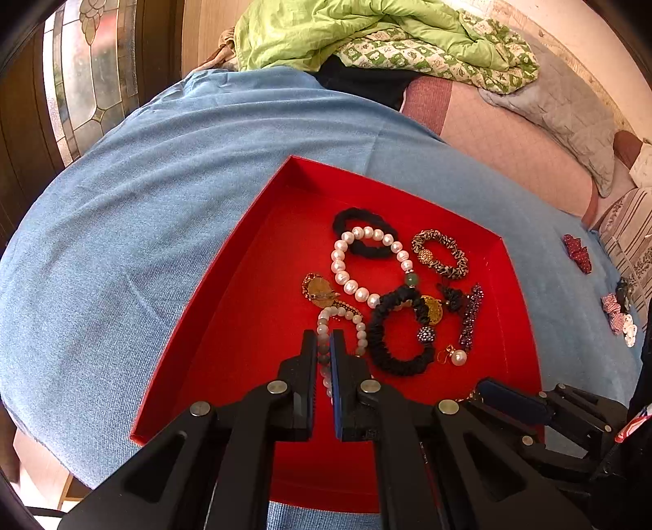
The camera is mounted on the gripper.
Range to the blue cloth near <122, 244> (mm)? 155 mm
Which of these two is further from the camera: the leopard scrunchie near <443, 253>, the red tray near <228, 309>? the leopard scrunchie
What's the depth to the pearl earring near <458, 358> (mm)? 150 mm
